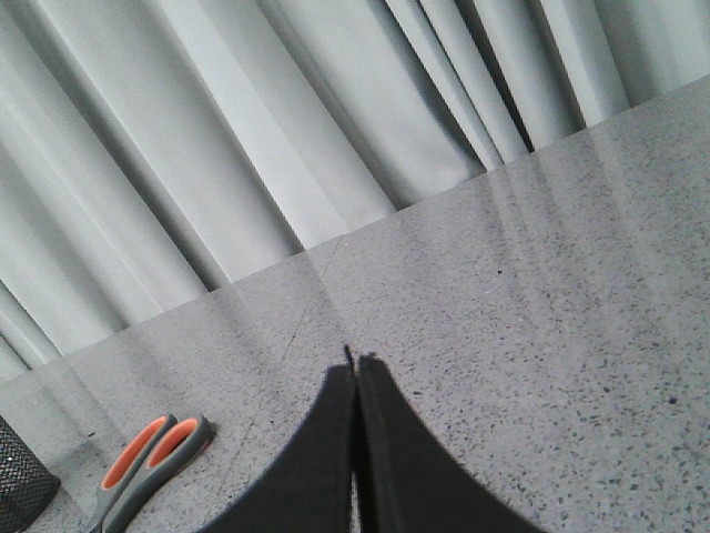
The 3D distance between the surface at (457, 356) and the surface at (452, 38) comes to 37.9 centimetres.
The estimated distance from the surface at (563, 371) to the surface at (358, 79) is 44.9 centimetres.
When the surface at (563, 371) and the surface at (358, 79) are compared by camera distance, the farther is the surface at (358, 79).
